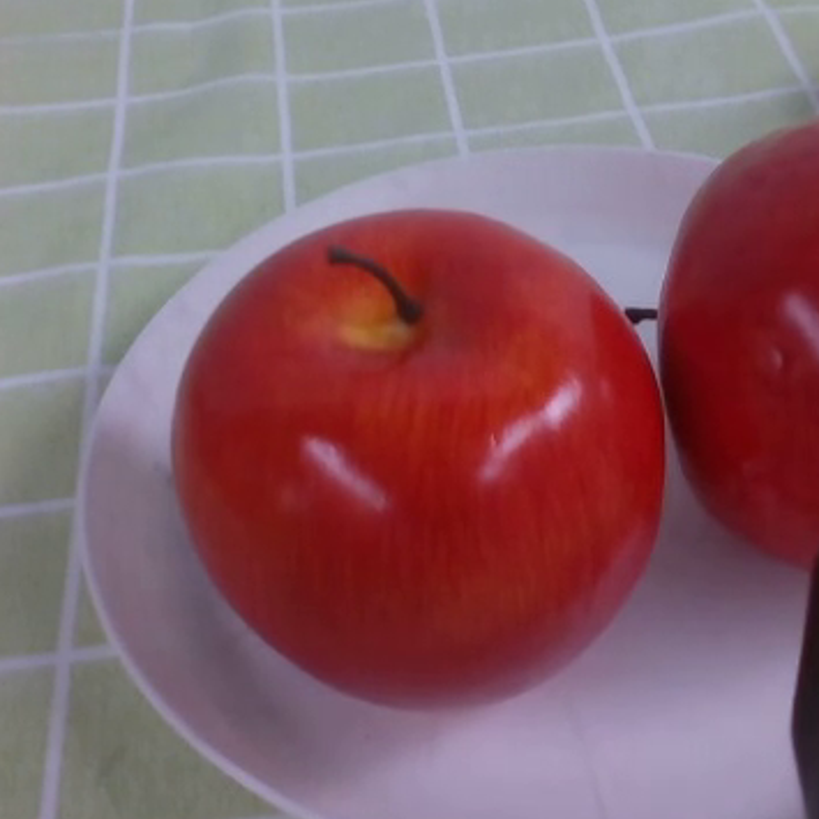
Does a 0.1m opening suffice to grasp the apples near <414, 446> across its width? Yes
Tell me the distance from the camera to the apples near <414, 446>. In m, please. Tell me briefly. Depth: 0.199m.
